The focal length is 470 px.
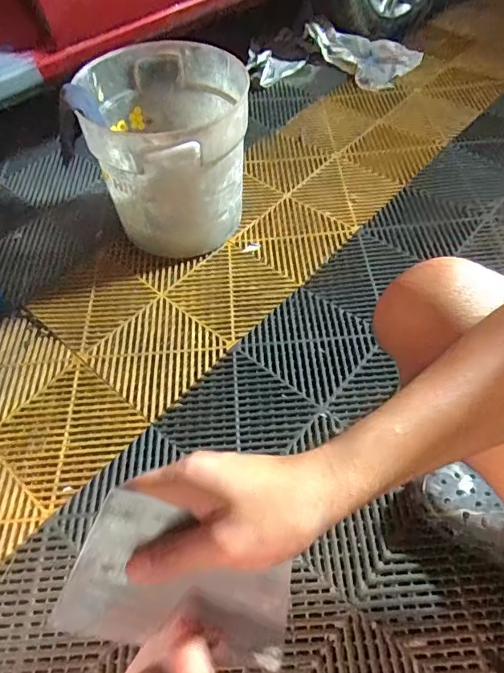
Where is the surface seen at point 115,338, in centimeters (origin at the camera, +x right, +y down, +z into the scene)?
(-24.5, 0.4, 84.7)

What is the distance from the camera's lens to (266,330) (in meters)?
0.855

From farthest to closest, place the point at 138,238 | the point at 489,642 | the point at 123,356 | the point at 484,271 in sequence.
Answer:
1. the point at 138,238
2. the point at 123,356
3. the point at 489,642
4. the point at 484,271

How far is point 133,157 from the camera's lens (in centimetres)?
73.0

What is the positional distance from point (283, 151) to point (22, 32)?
57.3 centimetres

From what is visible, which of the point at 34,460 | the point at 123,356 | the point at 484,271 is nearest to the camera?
the point at 484,271

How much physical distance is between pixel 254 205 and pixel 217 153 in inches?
10.46

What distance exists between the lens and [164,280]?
0.923 m

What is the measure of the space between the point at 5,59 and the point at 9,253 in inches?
13.63

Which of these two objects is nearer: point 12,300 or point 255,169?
point 12,300

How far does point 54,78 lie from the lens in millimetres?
862

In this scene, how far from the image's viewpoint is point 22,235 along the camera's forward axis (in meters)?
0.973

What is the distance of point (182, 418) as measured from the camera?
0.760 meters

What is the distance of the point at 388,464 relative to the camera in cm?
27.5

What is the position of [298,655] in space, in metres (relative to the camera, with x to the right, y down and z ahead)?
(0.057, 0.386, 0.568)

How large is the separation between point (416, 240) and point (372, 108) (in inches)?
19.87

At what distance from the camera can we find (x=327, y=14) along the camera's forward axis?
1145mm

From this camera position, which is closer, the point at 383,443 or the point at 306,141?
the point at 383,443

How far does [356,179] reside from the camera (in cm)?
105.1

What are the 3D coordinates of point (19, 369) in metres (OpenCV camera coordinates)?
(-0.405, 0.057, 0.820)

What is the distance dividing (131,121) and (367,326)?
59.9cm

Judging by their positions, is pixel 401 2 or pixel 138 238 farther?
pixel 401 2

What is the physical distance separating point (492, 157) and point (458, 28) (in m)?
0.420
